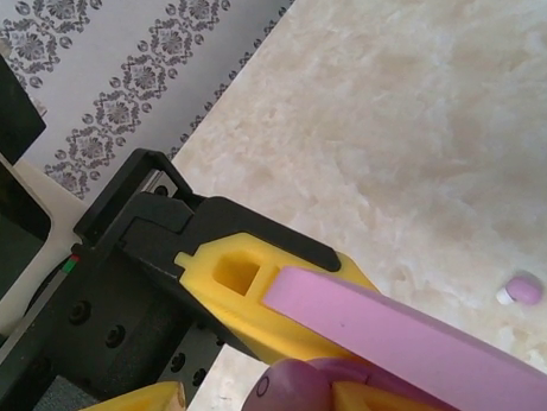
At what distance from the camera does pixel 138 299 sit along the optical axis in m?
0.13

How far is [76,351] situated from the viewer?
115 mm

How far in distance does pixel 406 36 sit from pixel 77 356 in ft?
1.56

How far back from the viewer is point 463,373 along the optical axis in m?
0.06

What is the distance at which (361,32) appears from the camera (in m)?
0.54

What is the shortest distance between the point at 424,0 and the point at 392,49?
63mm

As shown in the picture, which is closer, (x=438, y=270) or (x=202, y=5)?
(x=438, y=270)

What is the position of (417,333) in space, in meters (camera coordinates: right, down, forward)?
(0.021, 0.019, 0.069)

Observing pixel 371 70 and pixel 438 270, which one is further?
pixel 371 70

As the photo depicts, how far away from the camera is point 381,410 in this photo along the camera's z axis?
0.253 feet

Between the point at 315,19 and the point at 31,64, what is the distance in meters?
0.35

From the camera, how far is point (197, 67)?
67.6 centimetres

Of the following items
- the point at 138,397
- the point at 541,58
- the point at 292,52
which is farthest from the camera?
the point at 292,52

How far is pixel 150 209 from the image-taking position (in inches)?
4.90

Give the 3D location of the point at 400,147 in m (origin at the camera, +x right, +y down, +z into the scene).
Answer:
(0.116, -0.053, 0.436)

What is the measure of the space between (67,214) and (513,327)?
0.30 m

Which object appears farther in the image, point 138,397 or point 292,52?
point 292,52

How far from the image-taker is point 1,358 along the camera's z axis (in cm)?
11.0

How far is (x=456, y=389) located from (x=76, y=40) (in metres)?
0.61

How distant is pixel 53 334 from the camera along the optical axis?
4.31 inches

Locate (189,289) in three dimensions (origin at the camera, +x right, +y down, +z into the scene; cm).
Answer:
(-2.1, 2.1, 11.3)

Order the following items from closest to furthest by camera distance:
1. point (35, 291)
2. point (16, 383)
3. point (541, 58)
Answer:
point (16, 383) < point (35, 291) < point (541, 58)

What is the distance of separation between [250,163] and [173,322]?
410mm
